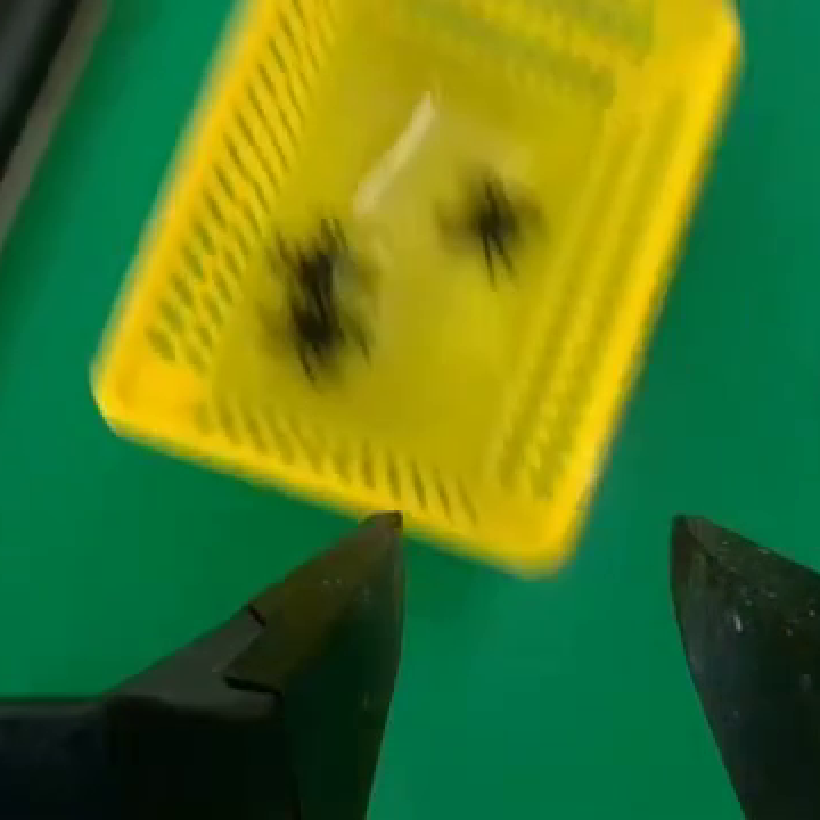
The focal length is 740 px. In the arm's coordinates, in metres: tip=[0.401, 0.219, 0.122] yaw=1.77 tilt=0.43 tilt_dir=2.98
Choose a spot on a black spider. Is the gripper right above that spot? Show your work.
Black spider: pixel (326, 326)
Spot straight below the gripper: (467, 510)
Offset right in the image ≈ -0.036 m
Offset up in the image ≈ 0.052 m
Image right, in the arm's axes = (cos(yaw), sin(yaw)) = (cos(1.77), sin(1.77)) = (-0.198, 0.980)
Image up, in the arm's axes = (-sin(yaw), cos(yaw)) = (-0.980, -0.198)
Move = offset right × image right + offset up × image up = -0.036 × (-0.198, 0.980) + 0.052 × (-0.980, -0.198) = (-0.044, -0.046) m
New position = tip + move = (0.401, 0.219) + (-0.044, -0.046) = (0.357, 0.173) m
Distance to move = √((-0.044)² + (-0.046)²) = 0.064 m
Lined up (within 0.02 m)? 0.064 ≥ 0.02, so no
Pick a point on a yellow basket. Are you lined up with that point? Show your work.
Yellow basket: pixel (379, 99)
Spot straight below the gripper: (467, 510)
Offset right in the image ≈ -0.021 m
Offset up in the image ≈ 0.122 m
Image right, in the arm's axes = (cos(yaw), sin(yaw)) = (cos(1.77), sin(1.77)) = (-0.198, 0.980)
Image up, in the arm's axes = (-sin(yaw), cos(yaw)) = (-0.980, -0.198)
Move = offset right × image right + offset up × image up = -0.021 × (-0.198, 0.980) + 0.122 × (-0.980, -0.198) = (-0.115, -0.045) m
New position = tip + move = (0.401, 0.219) + (-0.115, -0.045) = (0.286, 0.174) m
Distance to move = √((-0.115)² + (-0.045)²) = 0.123 m
Lined up (within 0.02 m)? 0.123 ≥ 0.02, so no
